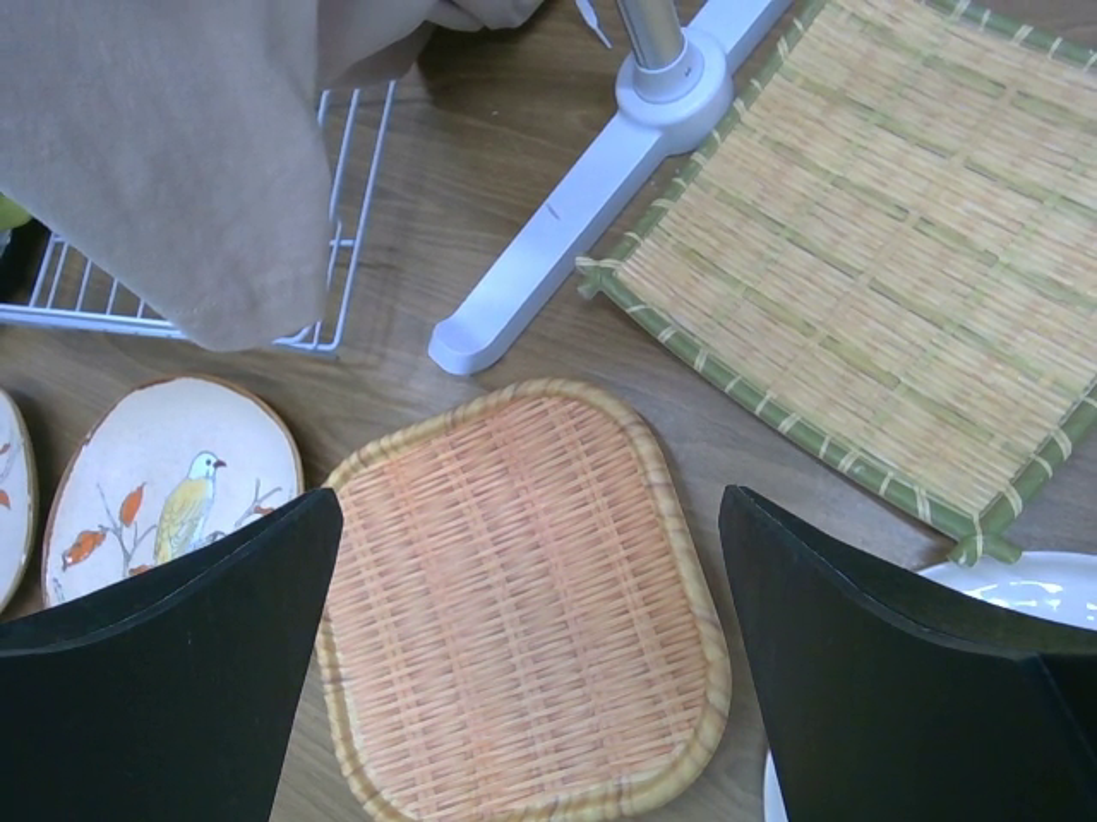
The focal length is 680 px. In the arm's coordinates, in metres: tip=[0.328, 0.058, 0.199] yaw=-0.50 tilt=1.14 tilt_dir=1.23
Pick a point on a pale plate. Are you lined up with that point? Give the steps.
Pale plate: pixel (1049, 583)
Where the gripper would land if lowered vertically: (660, 539)
Gap right in the image ≈ 0.148 m
Gap up in the image ≈ -0.021 m
Image right, in the arm's axes = (cos(yaw), sin(yaw)) = (cos(-0.50), sin(-0.50)) = (0.878, -0.479)
Image up, in the arm's axes = (-sin(yaw), cos(yaw)) = (0.479, 0.878)
Move = gap right × image right + gap up × image up = 0.148 × (0.878, -0.479) + (-0.021) × (0.479, 0.878) = (0.120, -0.089) m
New position = tip + move = (0.328, 0.058) + (0.120, -0.089) = (0.448, -0.031) m
Length of the move = √(0.120² + (-0.089)²) = 0.149 m
Lined up (within 0.02 m)? 0.149 ≥ 0.02, so no
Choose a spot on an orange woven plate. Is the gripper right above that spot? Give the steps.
Orange woven plate: pixel (523, 651)
Where the gripper would land if lowered vertically: (660, 539)
Gap right in the image ≈ -0.072 m
Gap up in the image ≈ -0.050 m
Image right, in the arm's axes = (cos(yaw), sin(yaw)) = (cos(-0.50), sin(-0.50)) = (0.878, -0.479)
Image up, in the arm's axes = (-sin(yaw), cos(yaw)) = (0.479, 0.878)
Move = gap right × image right + gap up × image up = -0.072 × (0.878, -0.479) + (-0.050) × (0.479, 0.878) = (-0.087, -0.009) m
New position = tip + move = (0.328, 0.058) + (-0.087, -0.009) = (0.241, 0.049) m
Length of the move = √((-0.087)² + (-0.009)²) = 0.087 m
Lined up (within 0.02 m)? 0.087 ≥ 0.02, so no
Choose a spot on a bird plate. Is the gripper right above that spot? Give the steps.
Bird plate: pixel (189, 461)
Where the gripper would land if lowered vertically: (660, 539)
Gap right in the image ≈ -0.291 m
Gap up in the image ≈ 0.055 m
Image right, in the arm's axes = (cos(yaw), sin(yaw)) = (cos(-0.50), sin(-0.50)) = (0.878, -0.479)
Image up, in the arm's axes = (-sin(yaw), cos(yaw)) = (0.479, 0.878)
Move = gap right × image right + gap up × image up = -0.291 × (0.878, -0.479) + 0.055 × (0.479, 0.878) = (-0.229, 0.188) m
New position = tip + move = (0.328, 0.058) + (-0.229, 0.188) = (0.099, 0.246) m
Length of the move = √((-0.229)² + 0.188²) = 0.296 m
Lined up (within 0.02 m)? 0.296 ≥ 0.02, so no
